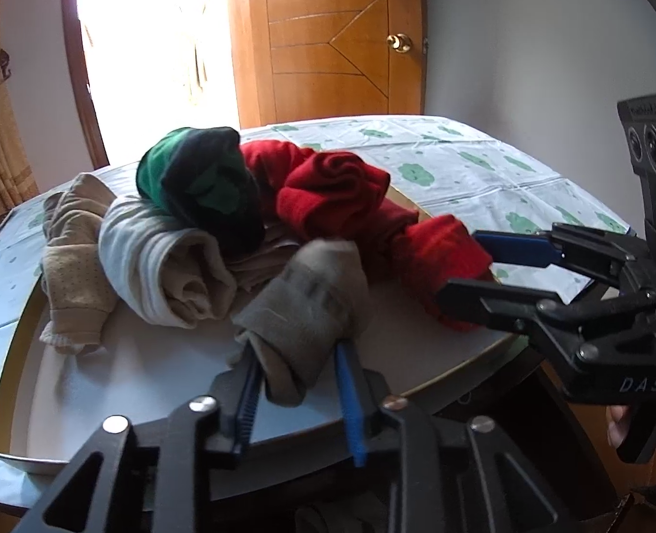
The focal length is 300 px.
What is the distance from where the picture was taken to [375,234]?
14.6 cm

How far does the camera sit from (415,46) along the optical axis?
0.613 metres

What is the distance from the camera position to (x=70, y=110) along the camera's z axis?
518 millimetres

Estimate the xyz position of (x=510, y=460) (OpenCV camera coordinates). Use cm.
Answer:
(4.6, 4.6, 5.0)

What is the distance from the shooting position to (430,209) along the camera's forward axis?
244 millimetres

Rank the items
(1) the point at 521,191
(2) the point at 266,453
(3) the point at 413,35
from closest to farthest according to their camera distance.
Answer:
(2) the point at 266,453 → (1) the point at 521,191 → (3) the point at 413,35

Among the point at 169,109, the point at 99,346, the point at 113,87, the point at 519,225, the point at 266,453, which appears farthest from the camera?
the point at 169,109

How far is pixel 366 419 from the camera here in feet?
0.229

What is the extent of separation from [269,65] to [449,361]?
3.655 feet

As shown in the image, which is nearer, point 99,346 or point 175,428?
point 175,428

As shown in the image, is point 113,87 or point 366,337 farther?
point 113,87

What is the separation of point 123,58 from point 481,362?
2037mm

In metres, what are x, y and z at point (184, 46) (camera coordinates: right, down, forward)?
(-0.862, -1.422, 1.323)

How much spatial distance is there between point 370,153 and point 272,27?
0.845 m

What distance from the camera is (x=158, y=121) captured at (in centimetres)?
150.2

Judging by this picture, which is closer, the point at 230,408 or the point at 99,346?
the point at 230,408

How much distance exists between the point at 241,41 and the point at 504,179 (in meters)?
1.108

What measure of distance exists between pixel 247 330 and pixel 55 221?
152 mm

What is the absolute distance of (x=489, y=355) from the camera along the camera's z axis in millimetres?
111

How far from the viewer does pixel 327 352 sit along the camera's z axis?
0.336 ft

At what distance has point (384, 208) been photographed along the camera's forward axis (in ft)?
0.502

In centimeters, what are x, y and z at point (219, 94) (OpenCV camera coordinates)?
(-71.7, -120.0, 169.0)

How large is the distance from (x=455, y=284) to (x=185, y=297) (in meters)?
0.108
